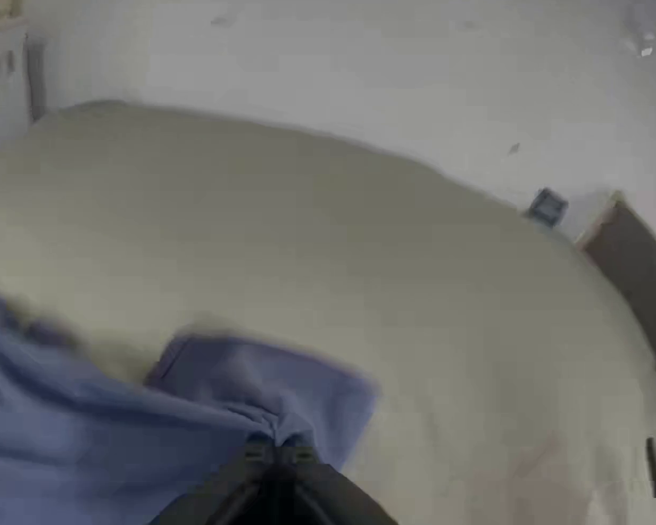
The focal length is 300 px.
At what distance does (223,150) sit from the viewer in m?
0.56

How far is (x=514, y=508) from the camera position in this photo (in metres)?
0.21

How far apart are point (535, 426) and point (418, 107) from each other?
863 millimetres

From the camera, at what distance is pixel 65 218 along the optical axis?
290 millimetres

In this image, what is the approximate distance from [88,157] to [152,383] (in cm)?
47.8

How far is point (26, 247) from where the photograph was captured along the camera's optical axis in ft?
0.78

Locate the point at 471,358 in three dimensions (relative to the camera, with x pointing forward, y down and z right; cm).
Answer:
(33.9, 11.1, 18.2)

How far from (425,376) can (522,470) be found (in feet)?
0.56

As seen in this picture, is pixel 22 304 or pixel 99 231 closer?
pixel 22 304

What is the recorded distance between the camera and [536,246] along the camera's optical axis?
0.79 m

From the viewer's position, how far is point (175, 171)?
17.46 inches

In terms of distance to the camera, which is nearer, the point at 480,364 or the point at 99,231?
the point at 99,231

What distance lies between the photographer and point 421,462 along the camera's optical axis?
222 mm

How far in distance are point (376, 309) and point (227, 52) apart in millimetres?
817

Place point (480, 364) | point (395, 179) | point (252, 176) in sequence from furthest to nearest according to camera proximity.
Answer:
point (395, 179), point (252, 176), point (480, 364)

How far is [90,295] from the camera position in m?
0.23

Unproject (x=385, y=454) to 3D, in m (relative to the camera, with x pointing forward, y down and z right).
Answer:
(0.218, 0.158, 0.054)

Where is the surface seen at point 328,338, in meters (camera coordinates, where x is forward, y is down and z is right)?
(0.287, 0.073, 0.001)

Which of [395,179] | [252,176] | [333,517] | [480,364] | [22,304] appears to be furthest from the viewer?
[395,179]

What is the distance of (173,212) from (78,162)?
0.877 ft

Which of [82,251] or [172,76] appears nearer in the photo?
[82,251]

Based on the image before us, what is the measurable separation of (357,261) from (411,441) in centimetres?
23.2

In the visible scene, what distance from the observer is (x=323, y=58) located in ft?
2.44
